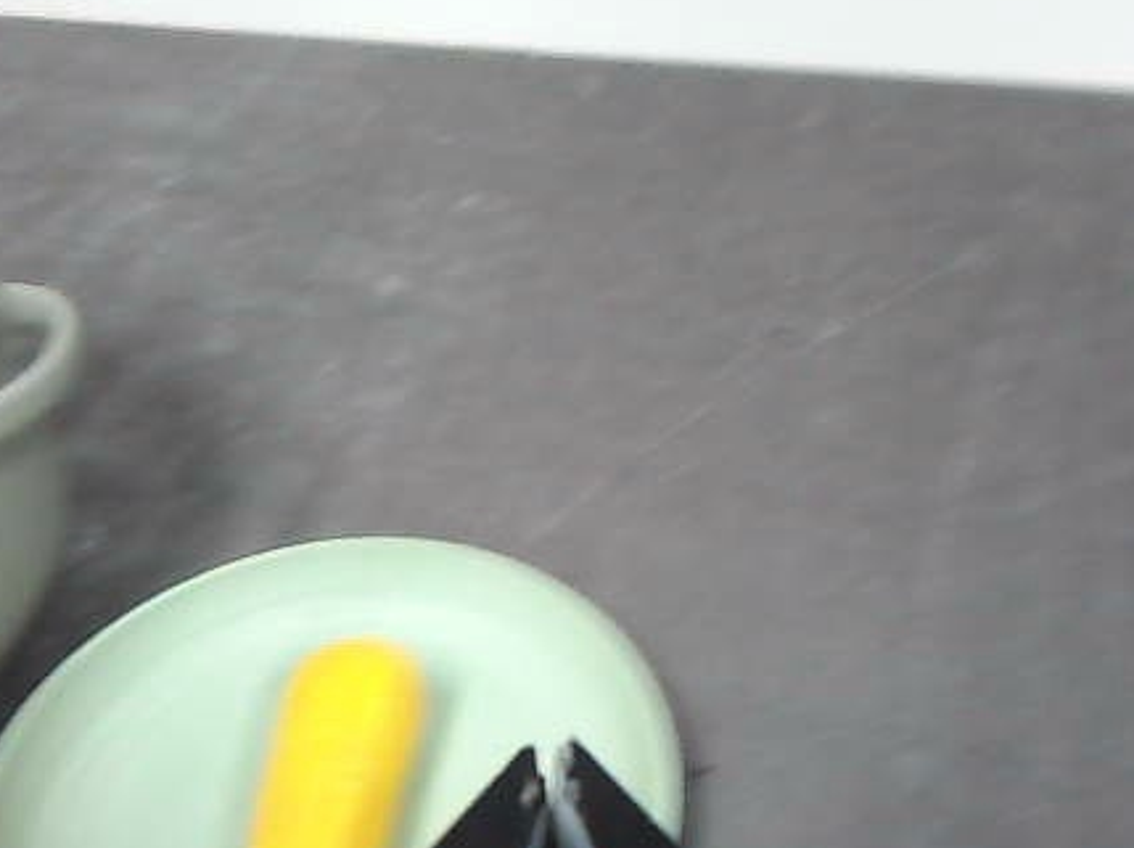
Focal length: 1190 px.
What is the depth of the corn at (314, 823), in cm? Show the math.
Actual span ≈ 3.9 cm
Edges: (254, 807), (392, 844)
Span in the image = √((392 − 254)² + (844 − 807)²) = 143 px
Distance = focal length × actual span ÷ span in the image = 1190 × 3.9 ÷ 143 = 32.5 cm
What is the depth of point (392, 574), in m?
0.41
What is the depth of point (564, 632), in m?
0.39
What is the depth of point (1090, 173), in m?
0.64
